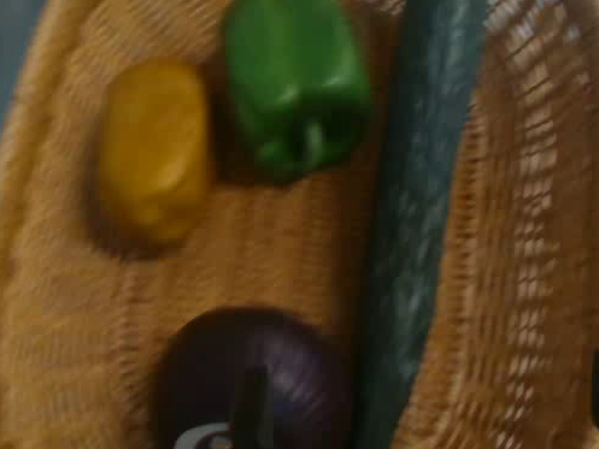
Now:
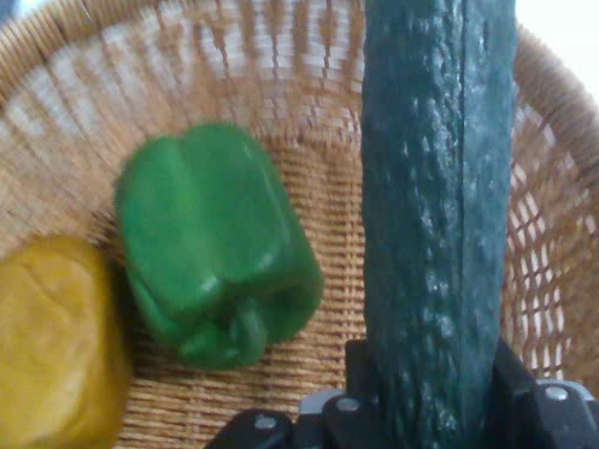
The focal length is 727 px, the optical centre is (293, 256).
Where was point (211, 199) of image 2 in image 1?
[293, 33]
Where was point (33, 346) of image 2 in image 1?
[152, 131]
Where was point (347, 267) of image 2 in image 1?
hidden
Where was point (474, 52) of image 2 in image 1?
out of view
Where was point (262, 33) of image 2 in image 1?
out of view
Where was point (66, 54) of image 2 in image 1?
out of view
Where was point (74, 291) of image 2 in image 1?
[182, 97]
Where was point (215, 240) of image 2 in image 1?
[295, 62]
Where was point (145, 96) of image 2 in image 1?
out of view
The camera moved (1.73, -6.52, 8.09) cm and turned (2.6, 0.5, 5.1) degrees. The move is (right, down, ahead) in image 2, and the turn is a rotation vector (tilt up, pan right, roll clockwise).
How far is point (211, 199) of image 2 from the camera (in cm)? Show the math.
In image 1: (293, 33)
Lens distortion: small
Corrected for the turn = (293, 33) rotated by (-2.6, -0.5, -5.1) degrees = (269, 70)
Shift in y = 70 − 199 = -129 px
Pixels from centre = 70 − 256 = -186 px
Depth = (focal length × move down − pixels from centre × move ahead) ÷ shift = (727 × (-6.52) − (-186) × 8.09) ÷ (-129) = (-4740.04 − (-1504.74)) ÷ (-129) = -3235.3 ÷ (-129) = 25.1 cm
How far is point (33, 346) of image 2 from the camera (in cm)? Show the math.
In image 1: (152, 131)
Lens distortion: small
Corrected for the turn = (152, 131) rotated by (-2.6, -0.5, -5.1) degrees = (137, 178)
Shift in y = 178 − 346 = -168 px
Pixels from centre = 178 − 256 = -78 px
Depth = (focal length × move down − pixels from centre × move ahead) ÷ shift = (727 × (-6.52) − (-78) × 8.09) ÷ (-168) = (-4740.04 − (-631.02)) ÷ (-168) = -4109.02 ÷ (-168) = 24.5 cm
